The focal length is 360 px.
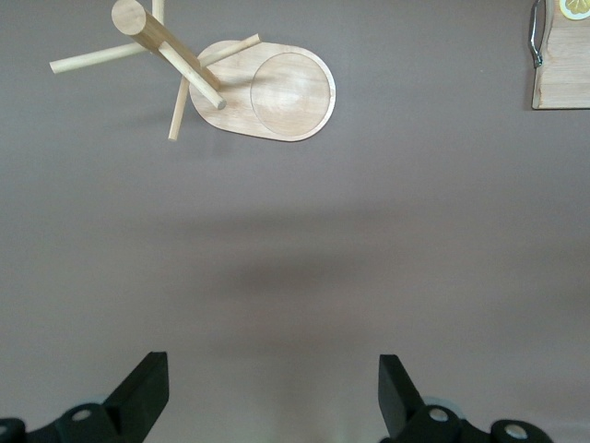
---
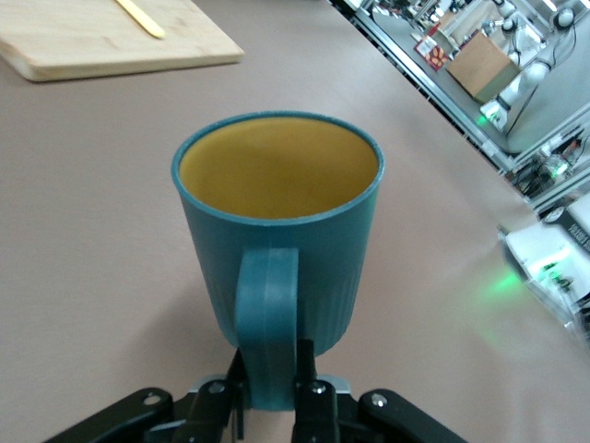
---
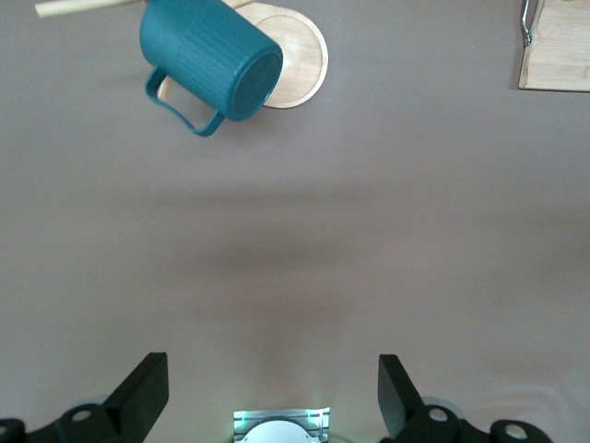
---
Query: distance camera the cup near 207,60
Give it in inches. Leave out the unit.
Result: 10.9
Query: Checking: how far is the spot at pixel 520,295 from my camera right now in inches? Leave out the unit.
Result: 26.9
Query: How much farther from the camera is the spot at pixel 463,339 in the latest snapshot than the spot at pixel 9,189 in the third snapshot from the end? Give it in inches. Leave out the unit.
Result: 5.9
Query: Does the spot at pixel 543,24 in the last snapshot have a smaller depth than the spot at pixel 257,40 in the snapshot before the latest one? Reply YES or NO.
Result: YES
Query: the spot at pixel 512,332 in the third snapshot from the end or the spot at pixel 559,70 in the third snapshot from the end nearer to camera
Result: spot at pixel 559,70 in the third snapshot from the end
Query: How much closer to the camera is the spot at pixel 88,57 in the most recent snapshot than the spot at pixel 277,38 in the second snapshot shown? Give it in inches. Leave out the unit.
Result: 9.3
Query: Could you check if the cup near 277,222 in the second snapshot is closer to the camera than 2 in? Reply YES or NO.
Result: NO
